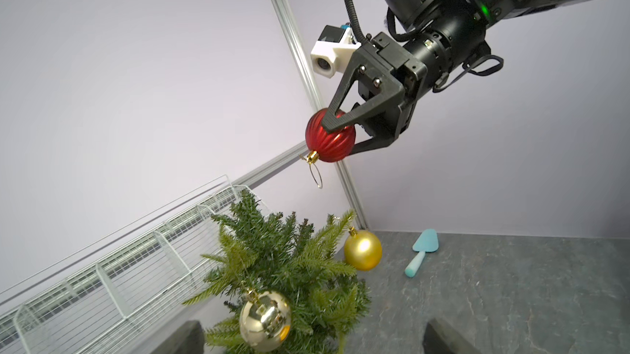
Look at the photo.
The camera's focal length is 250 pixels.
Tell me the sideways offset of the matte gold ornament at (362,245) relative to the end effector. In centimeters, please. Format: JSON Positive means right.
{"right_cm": 7.8}
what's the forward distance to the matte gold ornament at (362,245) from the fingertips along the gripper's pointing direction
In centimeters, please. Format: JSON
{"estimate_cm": 22.4}
